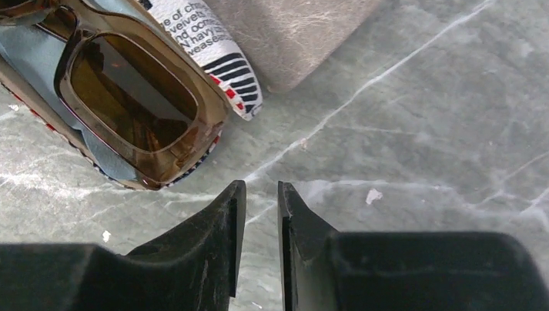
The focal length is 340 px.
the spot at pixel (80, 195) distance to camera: 0.16 m
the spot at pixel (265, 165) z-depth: 0.18 m
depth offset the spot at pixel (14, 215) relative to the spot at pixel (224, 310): 0.07 m
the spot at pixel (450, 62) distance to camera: 0.18 m
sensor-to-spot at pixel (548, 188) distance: 0.20 m
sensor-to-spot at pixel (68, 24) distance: 0.13 m
